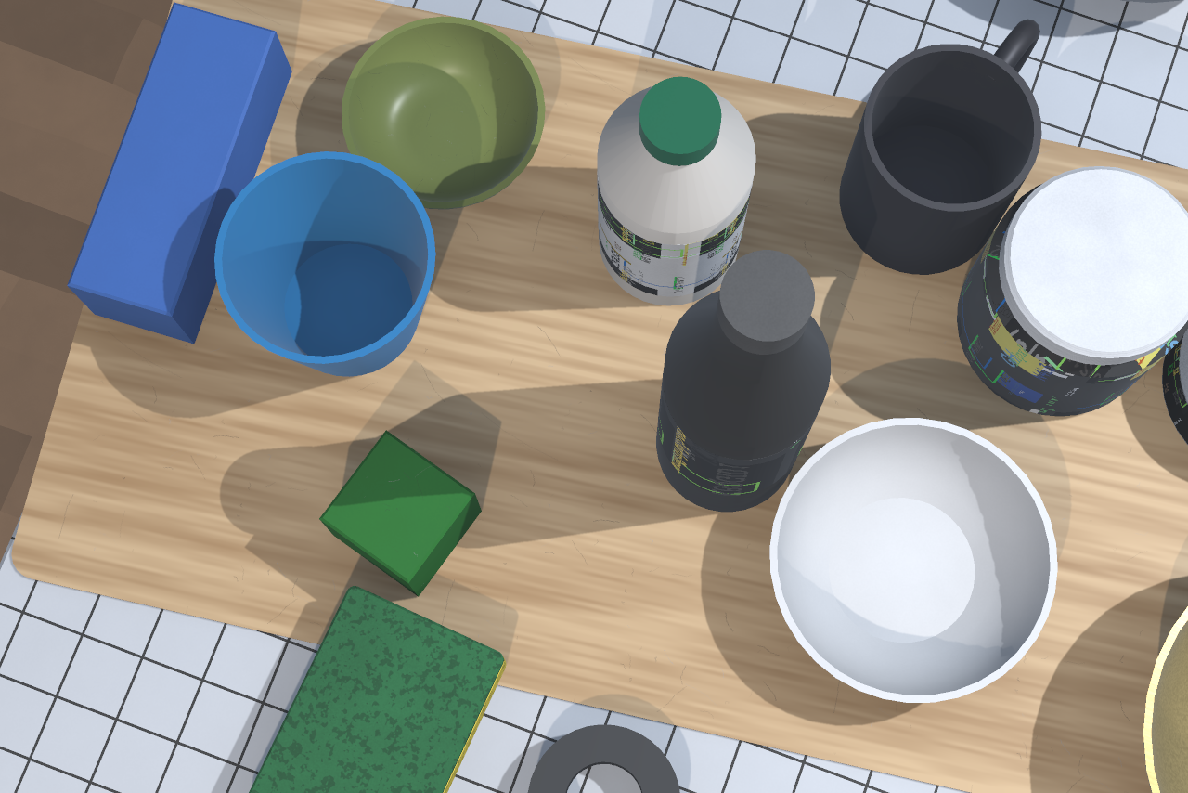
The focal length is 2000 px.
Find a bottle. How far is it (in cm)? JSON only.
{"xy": [673, 190], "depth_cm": 75.2}
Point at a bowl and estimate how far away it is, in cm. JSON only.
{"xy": [445, 110], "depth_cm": 88.5}
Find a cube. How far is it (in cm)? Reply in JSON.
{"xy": [402, 513], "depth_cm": 80.4}
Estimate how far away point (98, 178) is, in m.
1.568
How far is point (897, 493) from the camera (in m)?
0.844
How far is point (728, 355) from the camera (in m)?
0.661
